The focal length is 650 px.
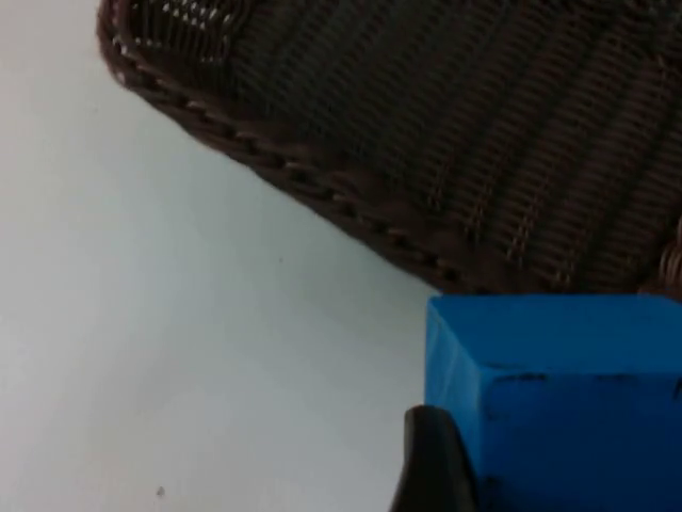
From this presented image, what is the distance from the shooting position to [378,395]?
0.986 feet

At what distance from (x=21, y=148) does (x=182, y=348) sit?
0.130m

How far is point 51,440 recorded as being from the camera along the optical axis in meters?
0.300

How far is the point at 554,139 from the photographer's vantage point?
30.5cm

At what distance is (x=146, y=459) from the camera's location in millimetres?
298

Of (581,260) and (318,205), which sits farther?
(581,260)

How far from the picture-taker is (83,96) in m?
0.329

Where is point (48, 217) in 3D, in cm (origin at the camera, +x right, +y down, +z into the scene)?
(-14.2, -2.8, 31.9)

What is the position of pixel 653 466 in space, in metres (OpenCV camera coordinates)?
(0.046, 0.028, 0.097)

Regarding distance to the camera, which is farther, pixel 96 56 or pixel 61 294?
pixel 96 56

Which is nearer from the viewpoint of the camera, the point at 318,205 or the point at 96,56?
the point at 318,205

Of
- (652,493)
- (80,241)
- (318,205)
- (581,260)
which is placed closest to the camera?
(652,493)

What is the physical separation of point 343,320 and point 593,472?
21.2cm

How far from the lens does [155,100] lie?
0.266m

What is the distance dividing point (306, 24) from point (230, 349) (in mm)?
161

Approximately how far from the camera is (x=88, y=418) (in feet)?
0.989

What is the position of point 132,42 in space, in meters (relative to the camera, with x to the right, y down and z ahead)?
(-0.085, -0.095, 0.269)

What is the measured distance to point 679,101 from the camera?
30.7 cm

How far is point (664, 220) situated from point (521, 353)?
224mm

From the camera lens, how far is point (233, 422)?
0.300 m

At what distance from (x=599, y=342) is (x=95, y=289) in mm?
254

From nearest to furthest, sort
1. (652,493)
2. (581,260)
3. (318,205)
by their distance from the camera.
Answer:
(652,493) → (318,205) → (581,260)

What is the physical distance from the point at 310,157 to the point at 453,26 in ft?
0.365
